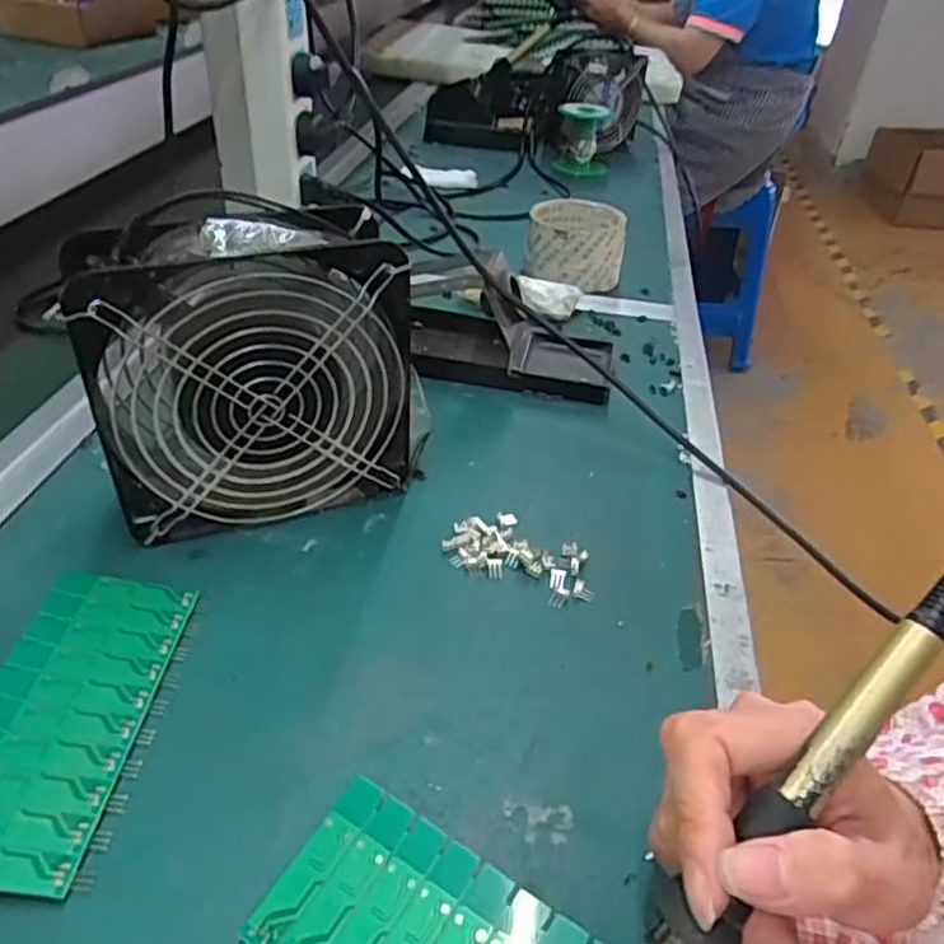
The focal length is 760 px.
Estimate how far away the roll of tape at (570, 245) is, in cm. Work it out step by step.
Edge pixels: (525, 245), (625, 245)
Actual size ≈ 8.8 cm
Size in the image = 625 - 525 = 100 px
Distance from the camera = focal length × actual size / size in the image = 760 × 8.8 / 100 = 66.9 cm
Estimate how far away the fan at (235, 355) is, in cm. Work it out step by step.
Edge pixels: (60, 312), (411, 312)
Actual size ≈ 17.8 cm
Size in the image = 411 - 60 = 351 px
Distance from the camera = focal length × actual size / size in the image = 760 × 17.8 / 351 = 38.5 cm
